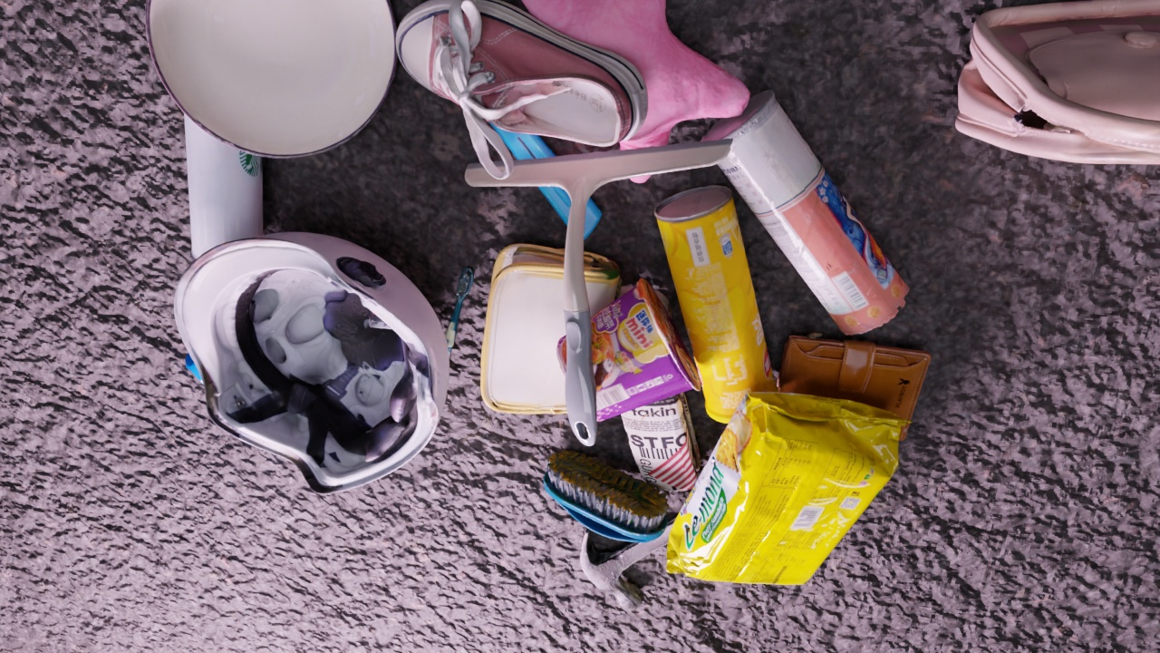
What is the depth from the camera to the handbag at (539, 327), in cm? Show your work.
Opposite edges: (550, 247), (550, 415)
True size across the line of sight: about 16.3 cm
Apparent size = 415 - 247 = 168 px
Focal length: about 830 px
Depth = focal length * true size / apparent size = 830 * 16.3 / 168 = 80.5 cm
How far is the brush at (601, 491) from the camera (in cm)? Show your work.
Opposite edges: (547, 461), (673, 521)
True size across the line of sight: about 14.7 cm
Apparent size = sqrt((673 - 547)^2 + (521 - 461)^2) = 140 px
Depth = focal length * true size / apparent size = 830 * 14.7 / 140 = 87.2 cm
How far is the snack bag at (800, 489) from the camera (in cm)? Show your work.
Opposite edges: (668, 572), (905, 422)
True size across the line of sight: about 26.9 cm
Apparent size = sqrt((905 - 668)^2 + (572 - 422)^2) = 280 px
Depth = focal length * true size / apparent size = 830 * 26.9 / 280 = 79.7 cm
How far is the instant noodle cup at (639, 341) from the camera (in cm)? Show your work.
Opposite edges: (639, 279), (677, 395)
True size across the line of sight: about 10.9 cm
Apparent size = sqrt((677 - 639)^2 + (395 - 279)^2) = 122 px
Depth = focal length * true size / apparent size = 830 * 10.9 / 122 = 74.2 cm
